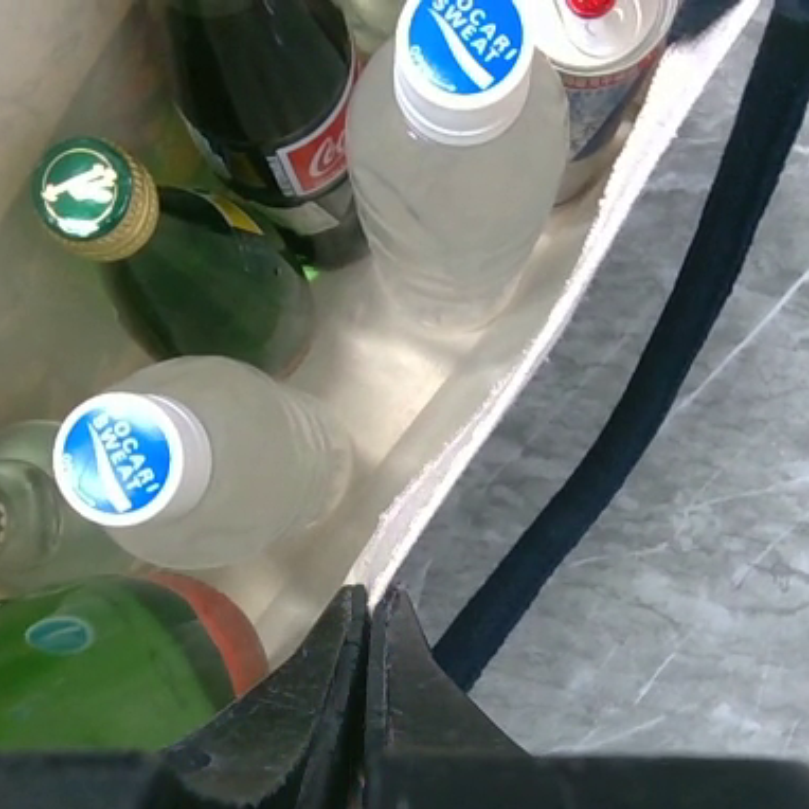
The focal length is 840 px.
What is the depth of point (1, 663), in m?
0.16
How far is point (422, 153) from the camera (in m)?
0.21
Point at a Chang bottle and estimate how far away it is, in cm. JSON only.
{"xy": [204, 280], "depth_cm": 26.0}
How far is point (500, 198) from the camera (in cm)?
21.9
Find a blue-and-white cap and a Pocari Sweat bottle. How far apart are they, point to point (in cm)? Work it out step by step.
Blue-and-white cap: pixel (462, 51), depth: about 17.5 cm
Pocari Sweat bottle: pixel (458, 117), depth: about 18.4 cm
Difference in the image plane: about 1.0 cm
Depth difference = 18.4 - 17.5 = 0.9 cm
Total distance = sqrt(difference in the image plane^2 + depth difference^2) = sqrt(1.0^2 + 0.9^2) = 1.3 cm
